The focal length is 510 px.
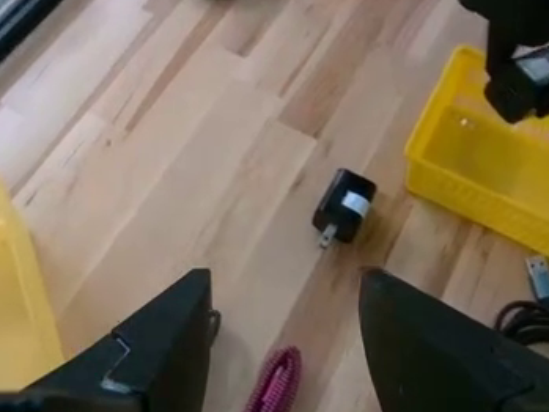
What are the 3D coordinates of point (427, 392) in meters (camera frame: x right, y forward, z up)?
(0.022, 0.076, -0.028)

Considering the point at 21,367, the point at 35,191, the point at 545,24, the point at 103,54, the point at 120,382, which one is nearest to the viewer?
the point at 120,382

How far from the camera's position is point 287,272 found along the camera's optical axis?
0.367 metres

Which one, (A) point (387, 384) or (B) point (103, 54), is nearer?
(A) point (387, 384)

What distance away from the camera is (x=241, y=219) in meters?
0.383

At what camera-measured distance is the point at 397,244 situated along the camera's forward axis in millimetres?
382

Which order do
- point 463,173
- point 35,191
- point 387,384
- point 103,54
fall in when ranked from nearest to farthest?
point 387,384, point 35,191, point 463,173, point 103,54

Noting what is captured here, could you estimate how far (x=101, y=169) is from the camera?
395mm

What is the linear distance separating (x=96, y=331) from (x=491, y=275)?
0.925 feet

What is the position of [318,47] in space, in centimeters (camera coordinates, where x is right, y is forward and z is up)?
(3.9, 46.3, 14.3)

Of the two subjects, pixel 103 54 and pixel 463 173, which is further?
pixel 103 54

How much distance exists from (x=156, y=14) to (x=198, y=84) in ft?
0.299

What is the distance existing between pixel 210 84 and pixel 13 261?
0.698 feet

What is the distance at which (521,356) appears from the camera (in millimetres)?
70

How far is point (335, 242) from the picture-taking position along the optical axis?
14.95 inches

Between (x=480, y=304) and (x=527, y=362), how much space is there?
12.67 inches

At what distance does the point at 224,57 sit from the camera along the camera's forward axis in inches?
17.79

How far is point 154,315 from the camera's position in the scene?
80 mm

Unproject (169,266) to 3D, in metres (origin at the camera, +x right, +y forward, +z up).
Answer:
(-0.076, 0.363, -0.043)

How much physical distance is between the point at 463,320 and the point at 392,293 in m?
0.014

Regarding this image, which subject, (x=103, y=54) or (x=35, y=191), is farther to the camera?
(x=103, y=54)

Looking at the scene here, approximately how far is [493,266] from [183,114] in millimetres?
269

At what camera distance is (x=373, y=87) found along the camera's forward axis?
0.446m
